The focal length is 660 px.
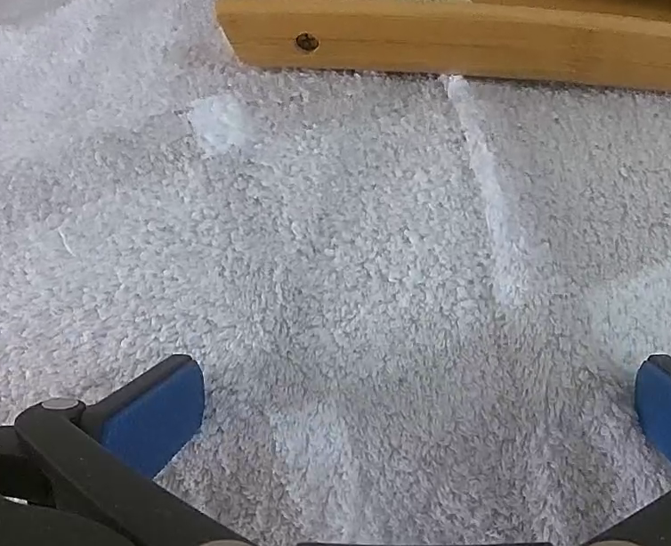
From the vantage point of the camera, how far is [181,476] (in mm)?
150

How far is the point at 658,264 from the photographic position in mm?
171

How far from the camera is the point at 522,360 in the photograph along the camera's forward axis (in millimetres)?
159

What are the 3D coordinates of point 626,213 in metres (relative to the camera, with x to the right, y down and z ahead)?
(0.086, -0.017, 0.183)

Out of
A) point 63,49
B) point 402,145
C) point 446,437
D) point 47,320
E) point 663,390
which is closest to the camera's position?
point 663,390

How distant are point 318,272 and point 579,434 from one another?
8.0 cm

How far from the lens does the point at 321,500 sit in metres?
0.144

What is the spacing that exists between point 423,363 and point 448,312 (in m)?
0.016

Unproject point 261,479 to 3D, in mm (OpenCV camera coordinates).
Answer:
(-18, 48, 148)

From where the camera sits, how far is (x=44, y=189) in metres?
0.209

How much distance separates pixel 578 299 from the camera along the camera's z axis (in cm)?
16.7

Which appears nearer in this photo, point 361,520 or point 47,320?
point 361,520

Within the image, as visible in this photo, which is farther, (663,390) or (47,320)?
(47,320)

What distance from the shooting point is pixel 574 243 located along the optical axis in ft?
0.584

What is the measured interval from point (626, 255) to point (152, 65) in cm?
18.6

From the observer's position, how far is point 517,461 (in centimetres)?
14.4

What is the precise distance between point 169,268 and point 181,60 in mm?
102

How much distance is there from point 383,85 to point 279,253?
0.256 ft

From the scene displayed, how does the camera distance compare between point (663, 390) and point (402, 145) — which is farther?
point (402, 145)

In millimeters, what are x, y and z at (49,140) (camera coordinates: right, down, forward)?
(-106, -46, 225)

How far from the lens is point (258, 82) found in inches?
9.08

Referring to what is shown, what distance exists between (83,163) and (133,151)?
0.019 meters

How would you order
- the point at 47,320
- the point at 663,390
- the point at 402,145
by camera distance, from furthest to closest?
the point at 402,145
the point at 47,320
the point at 663,390
